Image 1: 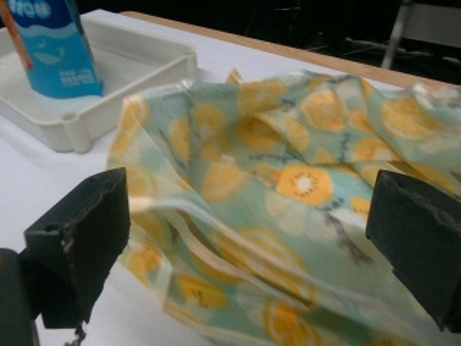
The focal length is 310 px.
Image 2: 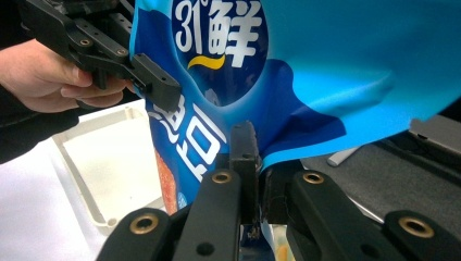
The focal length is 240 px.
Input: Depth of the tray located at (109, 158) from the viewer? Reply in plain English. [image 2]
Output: About 522 millimeters from the camera.
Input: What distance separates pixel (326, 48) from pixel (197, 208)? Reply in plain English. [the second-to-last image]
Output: Somewhere around 2119 millimeters.
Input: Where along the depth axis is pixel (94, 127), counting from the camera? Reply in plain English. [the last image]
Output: Around 591 millimeters.
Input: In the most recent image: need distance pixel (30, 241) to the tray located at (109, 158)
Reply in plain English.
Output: My estimate is 197 millimeters.
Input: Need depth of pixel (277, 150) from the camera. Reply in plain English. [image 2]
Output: Approximately 82 millimeters.
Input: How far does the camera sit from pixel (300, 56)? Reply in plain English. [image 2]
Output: 79 millimeters, roughly.
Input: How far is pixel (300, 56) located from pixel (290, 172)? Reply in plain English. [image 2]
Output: roughly 39 millimeters
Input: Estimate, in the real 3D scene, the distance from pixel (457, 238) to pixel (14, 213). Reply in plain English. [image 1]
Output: Roughly 276 millimeters.
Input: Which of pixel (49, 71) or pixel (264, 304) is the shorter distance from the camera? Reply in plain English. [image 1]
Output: Pixel (264, 304) sits closer.
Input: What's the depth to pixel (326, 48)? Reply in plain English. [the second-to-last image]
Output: Close to 1995 millimeters.
